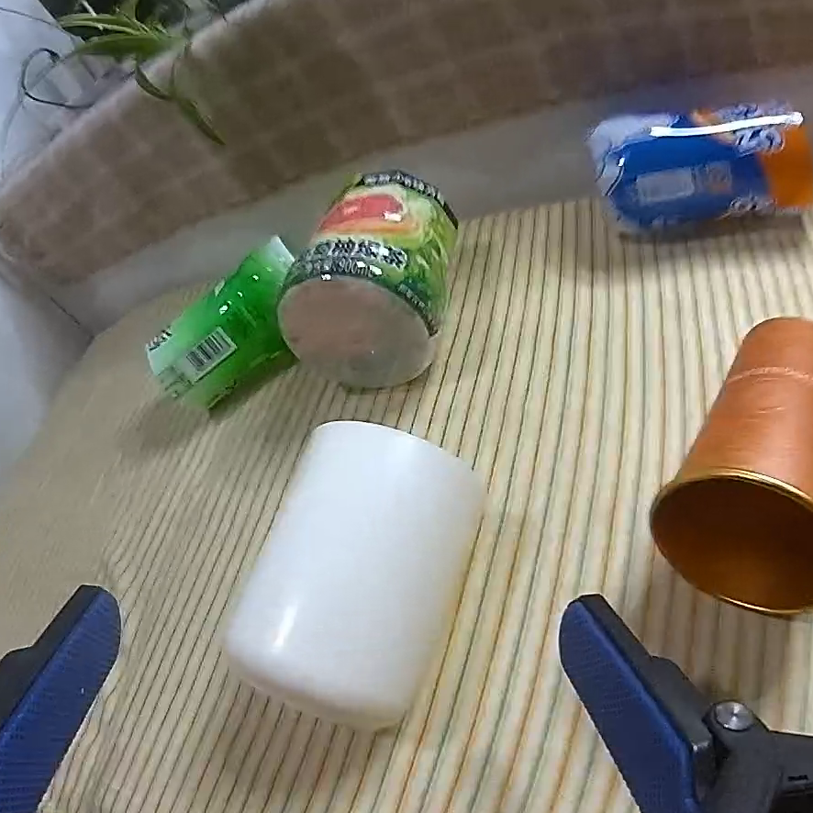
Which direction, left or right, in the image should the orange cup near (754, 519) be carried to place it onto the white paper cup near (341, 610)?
Left.
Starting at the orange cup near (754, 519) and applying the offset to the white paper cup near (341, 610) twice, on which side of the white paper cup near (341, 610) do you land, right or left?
Left.
